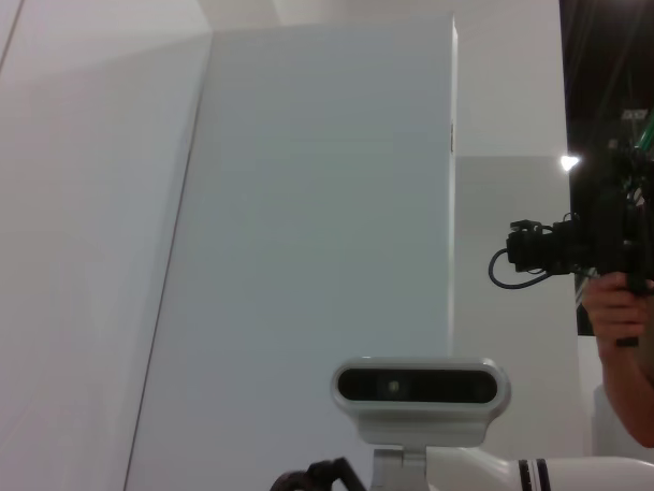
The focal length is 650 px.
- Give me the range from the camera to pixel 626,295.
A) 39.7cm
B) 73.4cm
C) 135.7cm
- B
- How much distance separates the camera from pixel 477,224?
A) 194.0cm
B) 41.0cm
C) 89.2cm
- A
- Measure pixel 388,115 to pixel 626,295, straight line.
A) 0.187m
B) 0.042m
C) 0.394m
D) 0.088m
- C
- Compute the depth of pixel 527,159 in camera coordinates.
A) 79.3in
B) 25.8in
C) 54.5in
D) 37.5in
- A
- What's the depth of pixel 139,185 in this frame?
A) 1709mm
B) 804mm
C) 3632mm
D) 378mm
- B
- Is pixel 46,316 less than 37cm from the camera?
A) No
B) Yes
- A
